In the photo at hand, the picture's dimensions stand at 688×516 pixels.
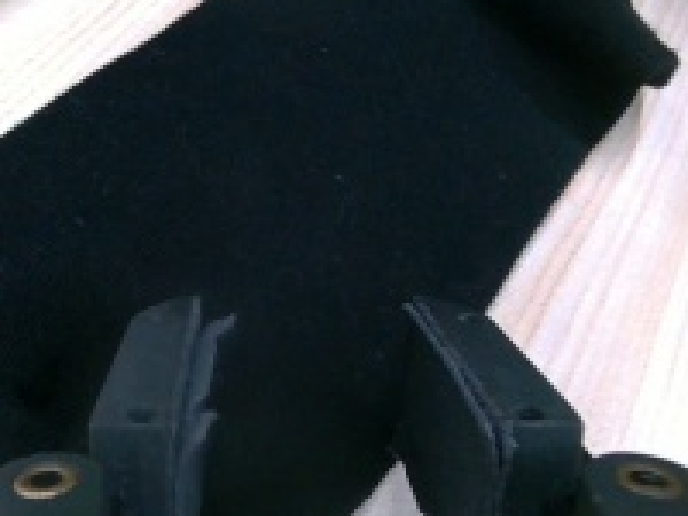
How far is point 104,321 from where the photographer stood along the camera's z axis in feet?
0.329

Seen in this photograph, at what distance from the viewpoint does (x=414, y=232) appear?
0.138m

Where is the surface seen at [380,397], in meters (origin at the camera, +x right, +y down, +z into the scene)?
(0.005, 0.022, 0.118)

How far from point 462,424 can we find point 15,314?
0.198 ft

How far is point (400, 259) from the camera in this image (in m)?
0.134

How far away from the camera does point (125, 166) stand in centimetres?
12.2

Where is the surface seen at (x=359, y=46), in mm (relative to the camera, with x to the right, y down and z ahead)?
(2, -43, 157)

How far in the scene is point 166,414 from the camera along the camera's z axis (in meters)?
0.068

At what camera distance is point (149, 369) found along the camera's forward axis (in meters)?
0.076

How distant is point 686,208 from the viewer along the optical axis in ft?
0.577

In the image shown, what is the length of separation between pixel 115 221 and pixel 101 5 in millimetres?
54

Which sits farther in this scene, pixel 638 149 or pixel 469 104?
pixel 638 149

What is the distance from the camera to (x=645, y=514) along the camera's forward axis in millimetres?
64

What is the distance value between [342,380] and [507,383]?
4.3 cm

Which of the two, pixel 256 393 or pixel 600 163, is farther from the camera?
pixel 600 163

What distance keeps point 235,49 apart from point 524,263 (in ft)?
0.226

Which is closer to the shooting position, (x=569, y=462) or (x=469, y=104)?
(x=569, y=462)

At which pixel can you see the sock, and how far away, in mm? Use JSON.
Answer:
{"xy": [314, 159], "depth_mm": 138}
